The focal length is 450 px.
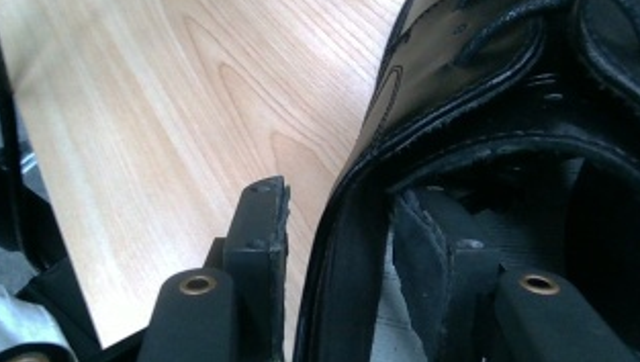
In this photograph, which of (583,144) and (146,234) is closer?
(583,144)

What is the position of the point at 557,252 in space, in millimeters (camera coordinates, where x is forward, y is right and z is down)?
(165, 87, 26)

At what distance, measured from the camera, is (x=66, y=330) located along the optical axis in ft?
0.85

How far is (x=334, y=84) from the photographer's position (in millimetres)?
221

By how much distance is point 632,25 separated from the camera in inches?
3.16

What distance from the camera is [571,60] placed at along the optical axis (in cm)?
8.1

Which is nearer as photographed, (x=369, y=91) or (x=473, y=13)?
(x=473, y=13)

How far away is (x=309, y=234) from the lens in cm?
19.7

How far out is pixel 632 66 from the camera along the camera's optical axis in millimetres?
75

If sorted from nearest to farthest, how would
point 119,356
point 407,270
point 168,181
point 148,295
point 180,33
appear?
point 119,356 → point 407,270 → point 148,295 → point 168,181 → point 180,33

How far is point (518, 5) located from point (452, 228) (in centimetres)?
4.4

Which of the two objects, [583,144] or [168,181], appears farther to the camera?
[168,181]

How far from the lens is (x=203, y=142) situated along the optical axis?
23.2cm

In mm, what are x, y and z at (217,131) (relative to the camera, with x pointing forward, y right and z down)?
(232, -54, -26)

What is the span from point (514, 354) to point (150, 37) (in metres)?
0.27

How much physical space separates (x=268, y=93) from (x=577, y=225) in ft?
0.50

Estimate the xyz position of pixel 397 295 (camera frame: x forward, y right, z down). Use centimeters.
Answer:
(17.6, 3.1, 4.5)

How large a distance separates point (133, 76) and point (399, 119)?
226 mm

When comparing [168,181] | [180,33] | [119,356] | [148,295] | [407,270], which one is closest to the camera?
[119,356]

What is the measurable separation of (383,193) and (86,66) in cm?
26.0

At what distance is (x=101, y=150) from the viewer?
252 mm

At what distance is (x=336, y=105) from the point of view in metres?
0.22

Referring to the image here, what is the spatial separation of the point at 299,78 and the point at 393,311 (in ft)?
0.41
